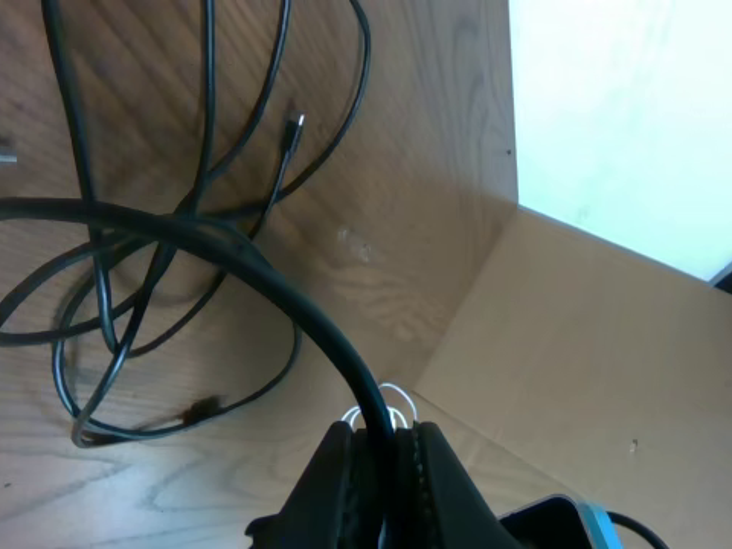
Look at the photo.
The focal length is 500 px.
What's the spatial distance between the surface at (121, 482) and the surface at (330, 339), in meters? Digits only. 0.333
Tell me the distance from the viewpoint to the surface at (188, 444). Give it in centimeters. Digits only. 39.2
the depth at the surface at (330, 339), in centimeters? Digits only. 8.5
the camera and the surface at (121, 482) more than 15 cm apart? Yep.
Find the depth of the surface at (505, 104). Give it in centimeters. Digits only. 65.0
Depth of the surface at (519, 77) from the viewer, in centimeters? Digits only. 62.5
